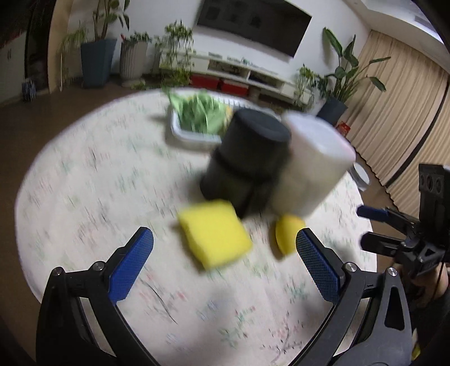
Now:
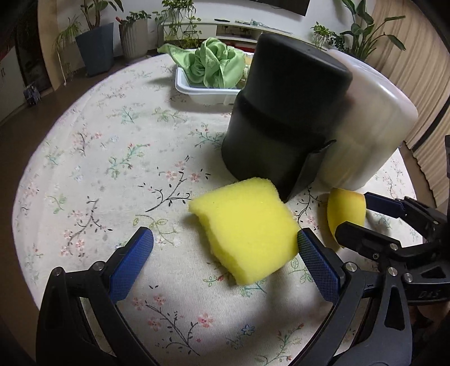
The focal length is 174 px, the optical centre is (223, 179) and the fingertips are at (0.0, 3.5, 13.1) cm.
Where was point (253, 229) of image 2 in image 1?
[217, 233]
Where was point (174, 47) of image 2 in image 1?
[173, 94]
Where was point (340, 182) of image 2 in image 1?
[286, 210]
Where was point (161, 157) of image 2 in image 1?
[157, 181]
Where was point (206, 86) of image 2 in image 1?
[193, 130]
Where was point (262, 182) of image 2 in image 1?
[225, 204]
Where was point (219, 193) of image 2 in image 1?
[197, 209]
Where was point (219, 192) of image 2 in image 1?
[197, 208]
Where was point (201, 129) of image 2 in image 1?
[187, 165]
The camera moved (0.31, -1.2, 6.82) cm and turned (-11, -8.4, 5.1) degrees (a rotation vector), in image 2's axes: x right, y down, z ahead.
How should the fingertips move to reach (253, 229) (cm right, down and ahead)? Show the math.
In image 1: (217, 233)
Lens distortion: small
Corrected for the turn = (217, 233) rotated by (11, 8.4, -5.1) degrees = (246, 197)
Disparity in y = 197 - 229 = -32 px
Pixels from centre = 197 - 179 = 18 px
Depth = (focal length · move down - pixels from centre · move ahead) / disparity = (174 · (-1.2) - 18 · 6.82) / (-32) = (-208.8 - 122.76) / (-32) = -331.56 / (-32) = 10.4 cm
Right of the camera = (x - centre x) · depth / focal length = (253 - 223) · 10.4 / 174 = 1.8 cm
Down from the camera = (y - centre y) · depth / focal length = (229 - 179) · 10.4 / 174 = 3.0 cm
From the fingertips = (right, down, depth) - fingertips = (1.8, 3.0, 10.4) - (0.0, 3.5, 13.1) = (1.8, -0.5, -2.7) cm
Would the fingertips close on that exact spot? maybe
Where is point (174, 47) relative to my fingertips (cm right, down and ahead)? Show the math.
In image 1: (173, 94)
Lens distortion: too large to triangulate
Depth ≈ 18.9 cm
Right of the camera ≈ -7.0 cm
Down from the camera ≈ -19.0 cm
From the fingertips = (right, down, depth) - fingertips = (-7.0, -19.0, 18.9) - (0.0, 3.5, 13.1) = (-7.0, -22.5, 5.8) cm
Would the fingertips close on that exact spot? no
